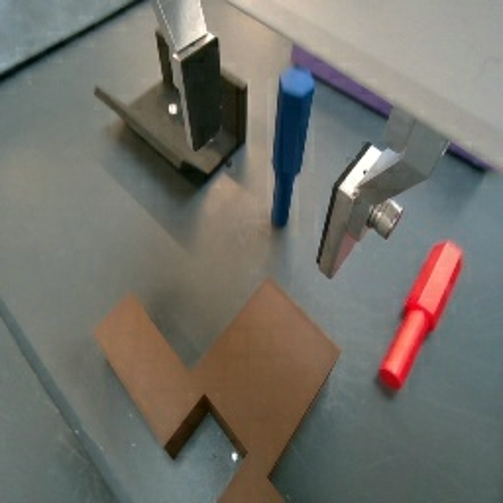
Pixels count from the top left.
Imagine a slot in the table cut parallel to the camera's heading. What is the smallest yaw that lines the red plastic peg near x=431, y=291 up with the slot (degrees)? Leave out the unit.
40
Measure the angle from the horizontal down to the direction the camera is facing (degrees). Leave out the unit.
55
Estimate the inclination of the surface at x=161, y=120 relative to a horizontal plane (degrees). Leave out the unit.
0
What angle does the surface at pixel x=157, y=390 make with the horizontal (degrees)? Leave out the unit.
1
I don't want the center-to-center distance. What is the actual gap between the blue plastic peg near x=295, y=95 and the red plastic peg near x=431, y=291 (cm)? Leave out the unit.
9.9
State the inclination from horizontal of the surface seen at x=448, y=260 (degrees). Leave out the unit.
1
